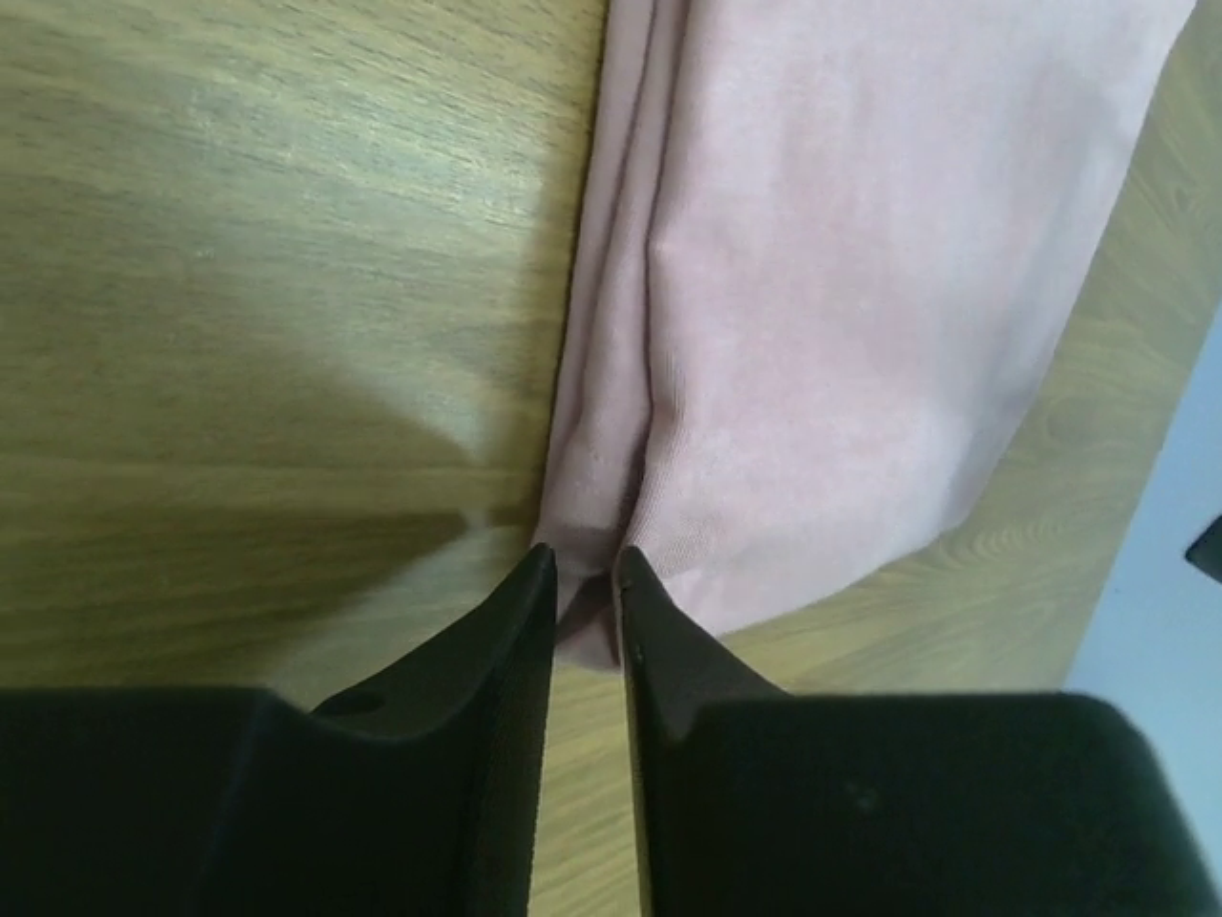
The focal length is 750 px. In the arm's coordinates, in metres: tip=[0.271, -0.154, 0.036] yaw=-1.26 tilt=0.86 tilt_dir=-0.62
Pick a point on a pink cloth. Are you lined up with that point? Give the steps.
Pink cloth: at (850, 199)
Where the gripper would land if lowered vertically: (531, 532)
Error right in the image: about 0.083 m
Error up in the image: about 0.065 m
Image right, in the arm's axes = (cos(yaw), sin(yaw)) = (cos(-1.26), sin(-1.26)) = (0.306, -0.952)
Image up, in the arm's axes = (-sin(yaw), cos(yaw)) = (0.952, 0.306)
Move = error right * image right + error up * image up = 0.083 * (0.306, -0.952) + 0.065 * (0.952, 0.306) = (0.087, -0.059) m
New position = tip + move = (0.271, -0.154) + (0.087, -0.059) = (0.358, -0.213) m
Distance to move = sqrt(0.087^2 + (-0.059)^2) = 0.105 m
Lined up (within 0.02 m)? 0.105 >= 0.02, so no
